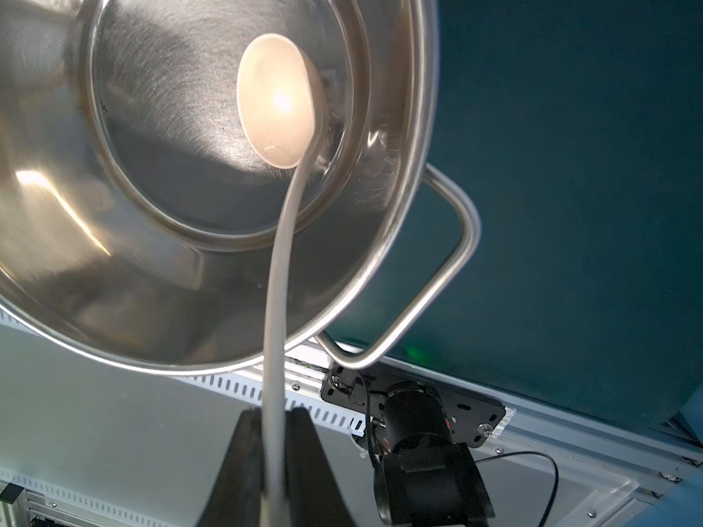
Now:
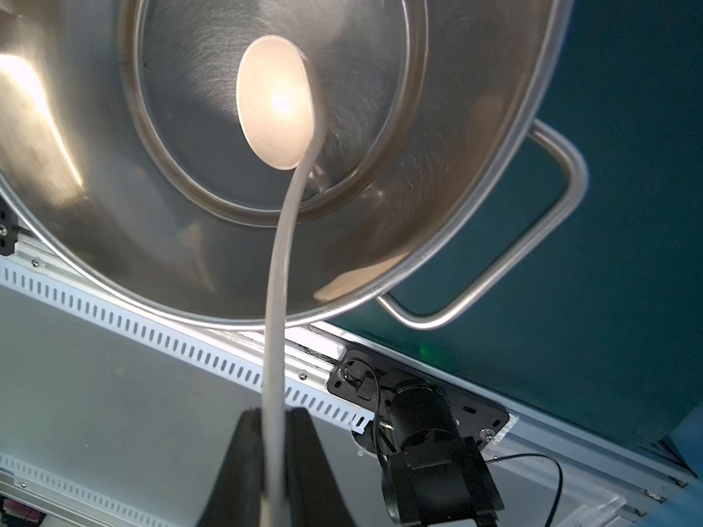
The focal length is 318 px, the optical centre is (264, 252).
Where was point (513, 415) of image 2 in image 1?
[510, 409]
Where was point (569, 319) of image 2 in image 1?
[555, 310]
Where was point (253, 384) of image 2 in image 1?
[250, 398]
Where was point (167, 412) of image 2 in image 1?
[174, 429]
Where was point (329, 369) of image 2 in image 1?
[321, 377]
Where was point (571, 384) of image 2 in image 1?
[566, 373]
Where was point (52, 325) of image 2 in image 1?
[57, 358]
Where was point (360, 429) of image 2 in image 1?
[360, 432]
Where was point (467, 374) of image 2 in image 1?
[459, 371]
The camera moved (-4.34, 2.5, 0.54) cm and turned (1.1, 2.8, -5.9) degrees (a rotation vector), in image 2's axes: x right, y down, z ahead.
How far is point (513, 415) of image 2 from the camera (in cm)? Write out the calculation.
Match in image 1: (510, 409)
Lens distortion: small, but non-square pixels can throw off triangulation
Depth: about 36.3 cm
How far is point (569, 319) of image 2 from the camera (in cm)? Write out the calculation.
Match in image 1: (555, 310)
Lens distortion: small
With the camera's turn undone = (555, 310) rotated by (-1.1, -2.8, 5.9) degrees = (521, 342)
Shift in x = 521 - 569 = -48 px
Pixels from centre = 521 - 264 = 257 px
Depth = (focal length * move right - pixels from centre * move ahead) / shift = (318 * (-4.34) - 257 * 0.54) / (-48) = (-1380.12 - 138.78) / (-48) = -1518.9 / (-48) = 31.6 cm
